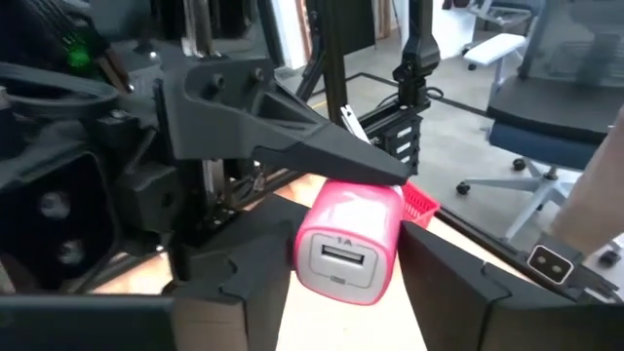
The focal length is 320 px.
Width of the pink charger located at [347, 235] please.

About 0.030 metres.

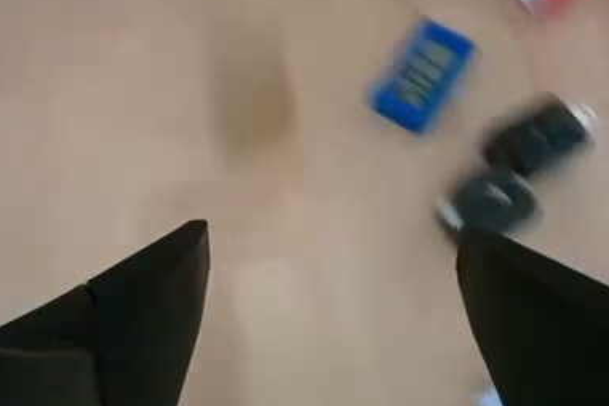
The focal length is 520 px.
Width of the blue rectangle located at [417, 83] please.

About 0.035 metres.

